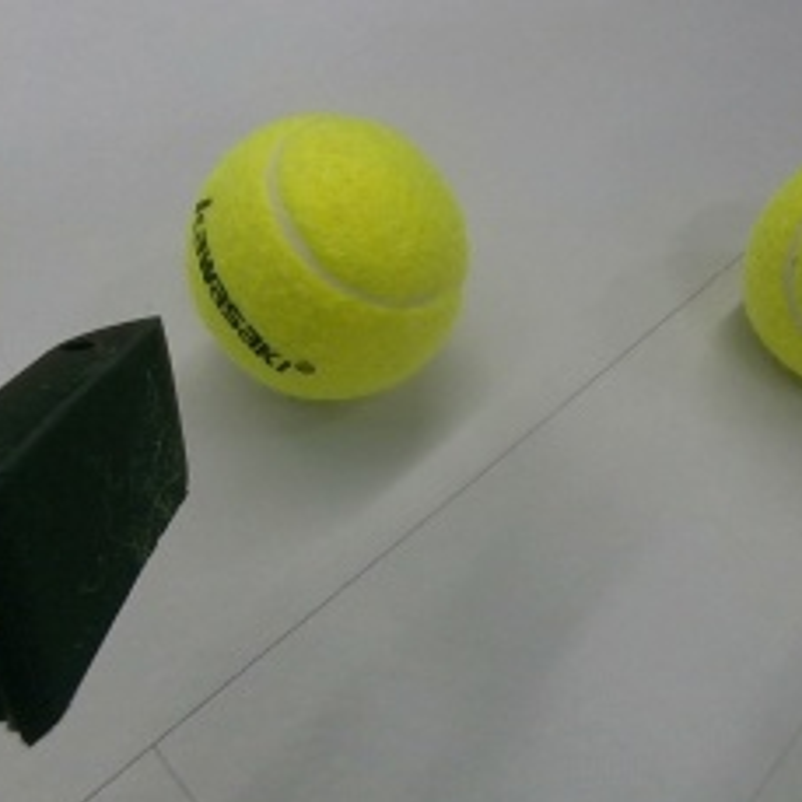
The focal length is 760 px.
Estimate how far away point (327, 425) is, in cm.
19.4
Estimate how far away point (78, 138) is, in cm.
24.8
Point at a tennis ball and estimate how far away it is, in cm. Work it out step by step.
Location: (327, 225)
Edges: (187, 257), (467, 257)
Apparent size = 467 - 187 = 280 px
Real size ~ 6.1 cm
Distance = focal length * real size / apparent size = 760 * 6.1 / 280 = 16.6 cm
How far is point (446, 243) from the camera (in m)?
0.17
